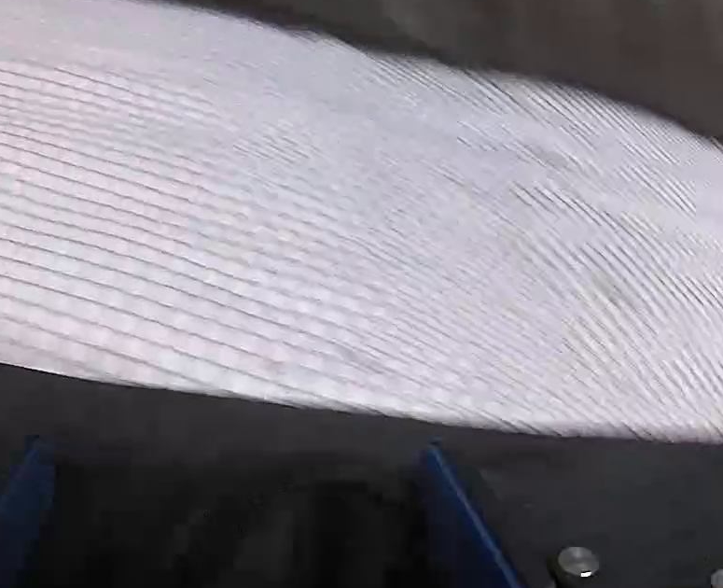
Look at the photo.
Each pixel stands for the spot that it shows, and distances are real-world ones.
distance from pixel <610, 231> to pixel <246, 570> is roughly 24 cm
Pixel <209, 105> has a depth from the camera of 24 cm.
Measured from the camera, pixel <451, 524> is 11 cm away.
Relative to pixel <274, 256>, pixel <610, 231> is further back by 8 cm.
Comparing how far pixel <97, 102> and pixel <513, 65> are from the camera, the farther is pixel <513, 65>.
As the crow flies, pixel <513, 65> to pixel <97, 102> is 24 cm.
